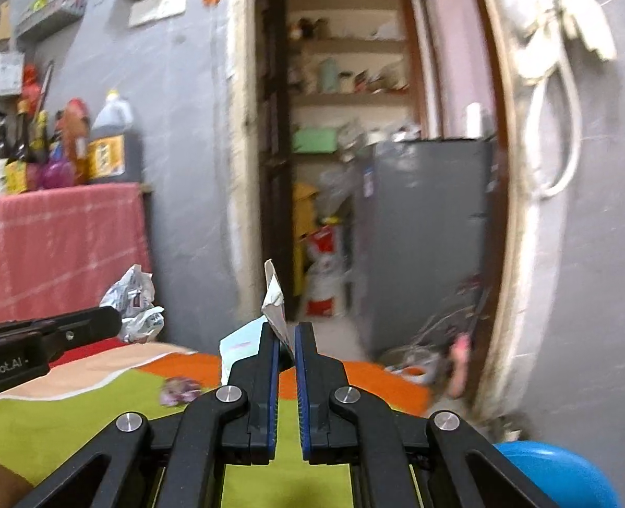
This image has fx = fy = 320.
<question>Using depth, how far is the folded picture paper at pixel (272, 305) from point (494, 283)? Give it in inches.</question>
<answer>35.3</answer>
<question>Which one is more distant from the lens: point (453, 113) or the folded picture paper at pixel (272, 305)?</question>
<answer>point (453, 113)</answer>
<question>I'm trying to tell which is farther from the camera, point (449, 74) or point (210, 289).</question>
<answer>point (449, 74)</answer>
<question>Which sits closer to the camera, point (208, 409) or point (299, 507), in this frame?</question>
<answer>point (208, 409)</answer>
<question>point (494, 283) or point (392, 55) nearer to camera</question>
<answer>point (494, 283)</answer>
